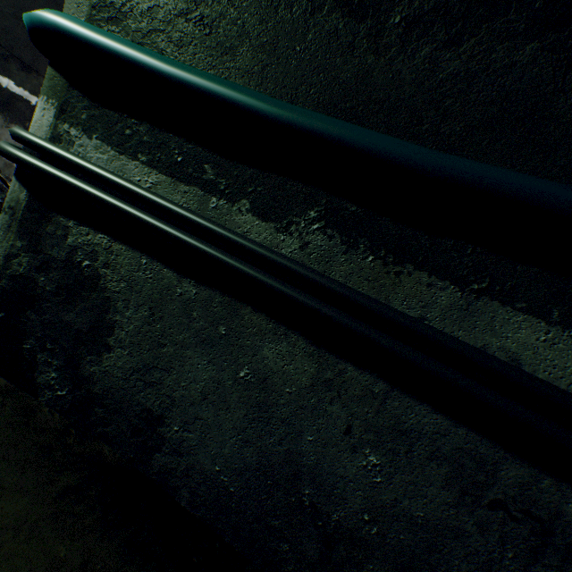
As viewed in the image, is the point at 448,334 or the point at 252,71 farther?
the point at 252,71

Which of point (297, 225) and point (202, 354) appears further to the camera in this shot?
point (202, 354)

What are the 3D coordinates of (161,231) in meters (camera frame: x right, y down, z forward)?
(-0.52, -0.23, 1.19)

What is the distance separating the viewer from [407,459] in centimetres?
99

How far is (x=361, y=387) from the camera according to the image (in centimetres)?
106

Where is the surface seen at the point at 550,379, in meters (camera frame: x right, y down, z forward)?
(0.79, 0.28, 0.85)

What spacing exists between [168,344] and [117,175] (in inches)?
31.0

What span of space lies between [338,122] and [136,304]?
114cm

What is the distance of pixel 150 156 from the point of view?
4.21 ft

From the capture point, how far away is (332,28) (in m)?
1.07

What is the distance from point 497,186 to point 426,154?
0.23 m

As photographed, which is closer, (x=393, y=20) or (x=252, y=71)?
(x=393, y=20)

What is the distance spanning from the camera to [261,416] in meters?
1.17

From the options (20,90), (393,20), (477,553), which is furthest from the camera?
(20,90)

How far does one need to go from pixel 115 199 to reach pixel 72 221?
12.1 inches

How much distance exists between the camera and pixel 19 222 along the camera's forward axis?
4.64ft

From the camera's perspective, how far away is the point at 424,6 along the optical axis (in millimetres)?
969

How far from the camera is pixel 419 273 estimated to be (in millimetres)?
1013

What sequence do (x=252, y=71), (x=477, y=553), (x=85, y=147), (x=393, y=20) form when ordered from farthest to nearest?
(x=85, y=147)
(x=252, y=71)
(x=393, y=20)
(x=477, y=553)

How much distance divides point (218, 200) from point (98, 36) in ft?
2.61

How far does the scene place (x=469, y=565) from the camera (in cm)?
89

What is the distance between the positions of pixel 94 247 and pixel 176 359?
26.2 inches

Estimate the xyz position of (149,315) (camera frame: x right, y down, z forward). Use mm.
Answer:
(-628, 134, 1317)
